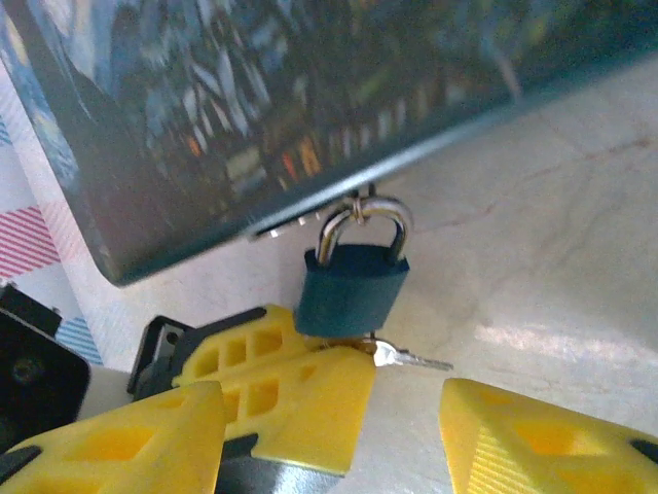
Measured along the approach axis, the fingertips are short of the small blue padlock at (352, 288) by 0.5 in.
